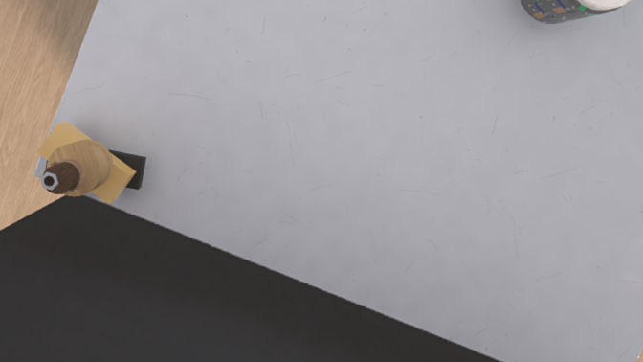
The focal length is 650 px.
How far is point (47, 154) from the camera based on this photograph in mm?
728

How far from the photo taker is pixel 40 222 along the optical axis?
0.865 m

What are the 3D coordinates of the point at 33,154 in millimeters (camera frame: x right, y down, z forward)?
(-680, -62, 1493)

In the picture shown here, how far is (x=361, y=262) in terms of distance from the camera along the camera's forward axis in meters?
0.833

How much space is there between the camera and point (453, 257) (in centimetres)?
84.1

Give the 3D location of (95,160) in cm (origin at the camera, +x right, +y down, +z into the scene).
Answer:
(-24.1, -2.2, 67.7)

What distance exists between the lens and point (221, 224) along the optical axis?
2.664 feet

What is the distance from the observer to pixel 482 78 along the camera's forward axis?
81.0cm

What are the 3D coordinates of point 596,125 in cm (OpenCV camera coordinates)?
(34.5, -6.9, 83.0)

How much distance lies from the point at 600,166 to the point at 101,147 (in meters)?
0.613

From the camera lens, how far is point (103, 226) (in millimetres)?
963

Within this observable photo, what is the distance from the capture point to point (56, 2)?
144.7cm

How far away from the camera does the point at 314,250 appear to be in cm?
82.6
